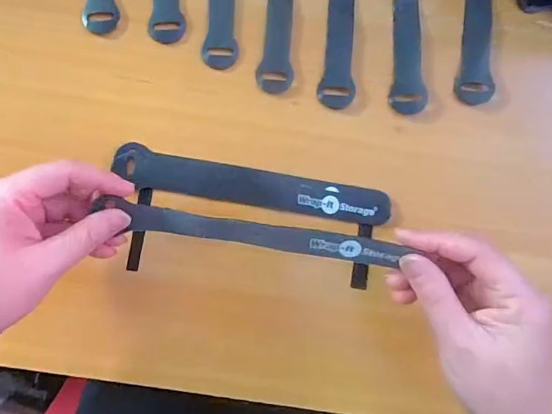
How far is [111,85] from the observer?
29.7 cm

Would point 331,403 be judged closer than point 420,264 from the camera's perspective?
No

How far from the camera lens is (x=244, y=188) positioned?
0.312 metres

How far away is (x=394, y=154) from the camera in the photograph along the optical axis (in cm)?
32.9

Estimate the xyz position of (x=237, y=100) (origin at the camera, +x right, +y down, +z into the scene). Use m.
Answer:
(-0.029, -0.080, 0.307)

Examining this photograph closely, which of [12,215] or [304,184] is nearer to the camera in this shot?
[12,215]

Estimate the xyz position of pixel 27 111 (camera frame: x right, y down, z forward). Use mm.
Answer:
(-181, -70, 285)

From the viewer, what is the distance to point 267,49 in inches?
12.27

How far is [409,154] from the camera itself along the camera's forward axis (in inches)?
13.00

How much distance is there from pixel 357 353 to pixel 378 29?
238 mm

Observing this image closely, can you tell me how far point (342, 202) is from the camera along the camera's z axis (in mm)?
318

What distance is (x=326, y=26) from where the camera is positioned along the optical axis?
320mm

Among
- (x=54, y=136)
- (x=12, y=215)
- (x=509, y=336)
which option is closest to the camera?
(x=12, y=215)

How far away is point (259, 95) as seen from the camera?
1.013 ft

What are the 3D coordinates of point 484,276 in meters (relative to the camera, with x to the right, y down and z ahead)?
(0.111, 0.035, 0.252)

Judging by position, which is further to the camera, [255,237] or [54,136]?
[54,136]

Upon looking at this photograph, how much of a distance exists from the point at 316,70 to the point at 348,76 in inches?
0.93

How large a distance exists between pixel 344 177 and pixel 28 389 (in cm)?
64.8

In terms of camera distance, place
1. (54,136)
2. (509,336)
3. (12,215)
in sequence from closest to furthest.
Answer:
(12,215), (509,336), (54,136)

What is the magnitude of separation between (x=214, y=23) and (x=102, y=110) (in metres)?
0.106

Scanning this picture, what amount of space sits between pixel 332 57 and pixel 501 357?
0.215m

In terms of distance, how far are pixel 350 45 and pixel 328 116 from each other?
0.057 m

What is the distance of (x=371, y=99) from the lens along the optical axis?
32.5 centimetres
